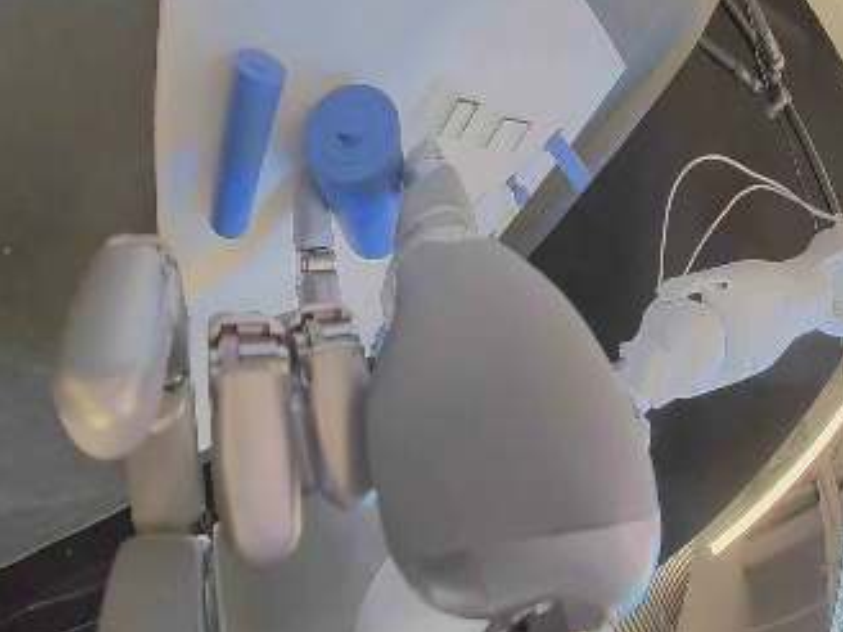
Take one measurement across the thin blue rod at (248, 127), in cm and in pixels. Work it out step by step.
Real size ≈ 4.8 cm
Endpoints: (231, 238), (261, 53)
Size in the image = √((261 − 231)² + (238 − 53)²) = 187 px
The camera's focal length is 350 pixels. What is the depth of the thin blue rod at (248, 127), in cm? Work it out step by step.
Depth = focal length × real size ÷ size in the image = 350 × 4.8 ÷ 187 = 9.0 cm
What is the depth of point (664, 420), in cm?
80.8
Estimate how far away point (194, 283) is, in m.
0.133
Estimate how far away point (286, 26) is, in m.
0.083
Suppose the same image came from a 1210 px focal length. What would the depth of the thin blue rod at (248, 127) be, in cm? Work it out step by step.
Depth = focal length × real size ÷ size in the image = 1210 × 4.8 ÷ 187 = 31.1 cm
